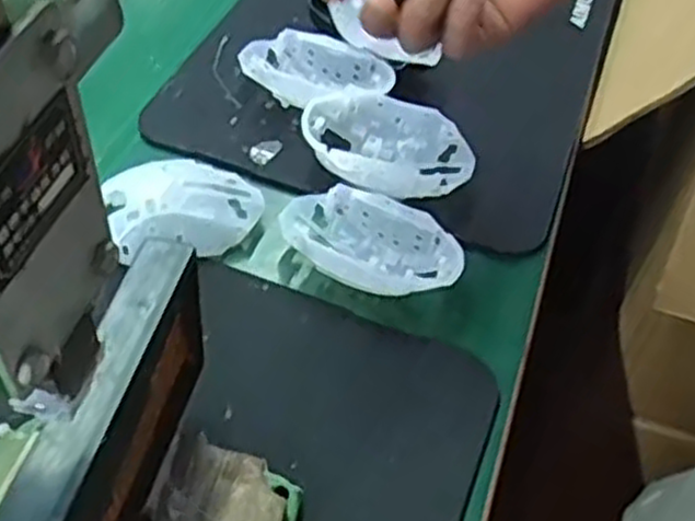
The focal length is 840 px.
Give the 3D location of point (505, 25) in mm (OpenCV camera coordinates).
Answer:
(89, -132, 469)

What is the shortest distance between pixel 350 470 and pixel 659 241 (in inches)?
13.85

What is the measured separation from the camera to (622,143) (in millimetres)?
706

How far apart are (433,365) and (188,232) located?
6.60 inches

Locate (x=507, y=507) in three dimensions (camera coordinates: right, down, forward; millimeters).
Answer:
(195, 302, 1019)

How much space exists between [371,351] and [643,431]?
0.481 meters

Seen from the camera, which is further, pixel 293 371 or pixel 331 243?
pixel 331 243

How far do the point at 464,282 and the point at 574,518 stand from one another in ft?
2.005

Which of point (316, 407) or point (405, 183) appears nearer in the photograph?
point (316, 407)

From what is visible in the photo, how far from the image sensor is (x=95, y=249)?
0.761ft

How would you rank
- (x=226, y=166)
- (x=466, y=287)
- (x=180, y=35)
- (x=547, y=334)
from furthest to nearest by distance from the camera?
(x=547, y=334), (x=180, y=35), (x=226, y=166), (x=466, y=287)

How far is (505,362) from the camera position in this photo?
0.493m

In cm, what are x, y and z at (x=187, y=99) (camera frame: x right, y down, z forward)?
(-11.6, -11.7, 61.0)

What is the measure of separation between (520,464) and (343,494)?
0.622 m

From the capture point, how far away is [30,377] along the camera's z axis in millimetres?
210

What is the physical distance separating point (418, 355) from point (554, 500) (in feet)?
2.018

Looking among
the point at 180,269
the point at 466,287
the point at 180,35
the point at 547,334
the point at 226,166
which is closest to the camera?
the point at 180,269

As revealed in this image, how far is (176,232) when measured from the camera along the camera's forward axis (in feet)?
1.669

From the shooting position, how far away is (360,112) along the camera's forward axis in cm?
58.0

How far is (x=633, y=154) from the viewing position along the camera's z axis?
71.2 centimetres

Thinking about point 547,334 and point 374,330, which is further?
point 547,334

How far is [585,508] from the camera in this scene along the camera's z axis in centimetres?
100.4

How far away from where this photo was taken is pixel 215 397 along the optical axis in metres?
0.455
